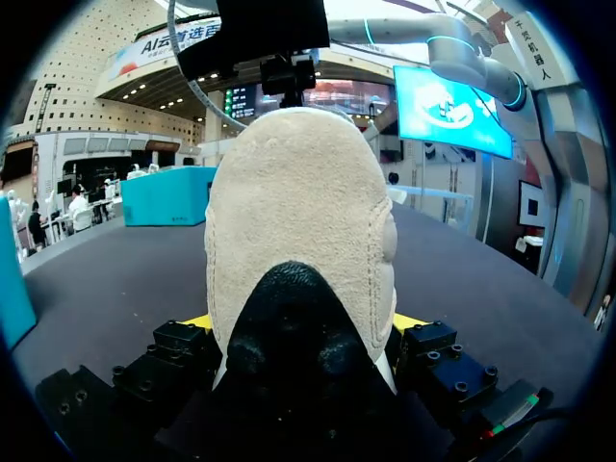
Which is at a greater distance from the camera, the spot at (171, 282) or the spot at (234, 217)?
a) the spot at (171, 282)
b) the spot at (234, 217)
Answer: a)
Which is at a greater distance from the camera, the spot at (264, 223) or the spot at (161, 202)?
a) the spot at (264, 223)
b) the spot at (161, 202)
Answer: b)
Which is at a greater distance from the camera, the spot at (436, 101) or the spot at (206, 202)?
a) the spot at (436, 101)
b) the spot at (206, 202)
Answer: a)
